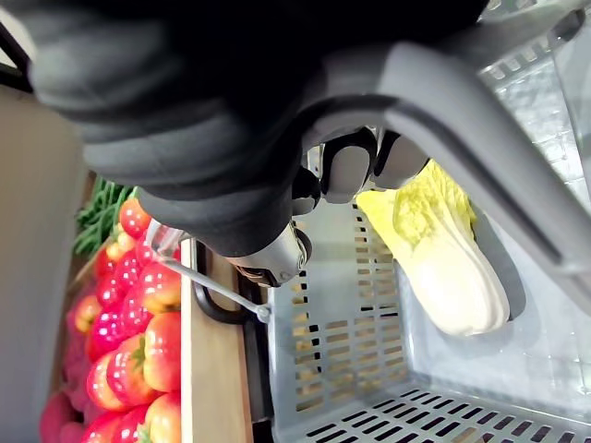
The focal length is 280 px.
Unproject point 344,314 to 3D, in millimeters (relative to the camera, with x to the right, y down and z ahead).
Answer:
(60, 88, 295)

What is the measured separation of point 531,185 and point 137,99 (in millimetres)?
72

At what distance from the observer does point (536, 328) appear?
250 mm

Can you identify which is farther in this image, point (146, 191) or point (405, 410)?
point (405, 410)

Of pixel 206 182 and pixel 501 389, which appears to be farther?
pixel 501 389

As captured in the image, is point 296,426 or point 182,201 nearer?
point 182,201

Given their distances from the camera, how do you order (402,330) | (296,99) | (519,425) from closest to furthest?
(296,99) < (519,425) < (402,330)

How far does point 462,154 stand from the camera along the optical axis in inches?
2.18

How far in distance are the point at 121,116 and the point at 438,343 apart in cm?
35.8

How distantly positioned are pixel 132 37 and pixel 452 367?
36.9 centimetres

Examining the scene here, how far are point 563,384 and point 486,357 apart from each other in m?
0.06

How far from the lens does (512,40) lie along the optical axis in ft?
0.20

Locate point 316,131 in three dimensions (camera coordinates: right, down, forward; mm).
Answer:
(7, -23, 64)

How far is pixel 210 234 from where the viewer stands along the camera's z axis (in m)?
0.07

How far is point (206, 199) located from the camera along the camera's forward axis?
0.06 meters

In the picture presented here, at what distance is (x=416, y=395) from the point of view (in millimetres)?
292

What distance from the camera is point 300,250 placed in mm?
111

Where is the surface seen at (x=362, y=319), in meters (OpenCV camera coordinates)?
(0.082, 0.097, 0.305)

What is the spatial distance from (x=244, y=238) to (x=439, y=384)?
1.099ft

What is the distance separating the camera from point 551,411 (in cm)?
23.3

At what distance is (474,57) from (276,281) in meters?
0.09

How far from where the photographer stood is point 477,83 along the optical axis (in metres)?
0.05

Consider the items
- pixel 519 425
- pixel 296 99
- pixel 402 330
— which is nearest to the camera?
pixel 296 99
